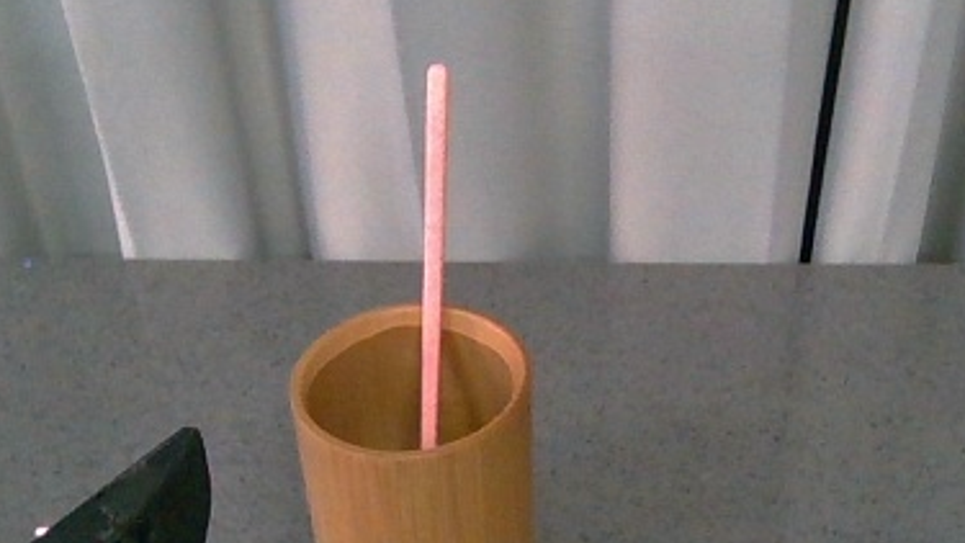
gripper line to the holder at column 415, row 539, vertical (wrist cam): down: 18 cm
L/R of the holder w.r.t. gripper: left
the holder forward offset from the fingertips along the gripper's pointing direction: 16 cm
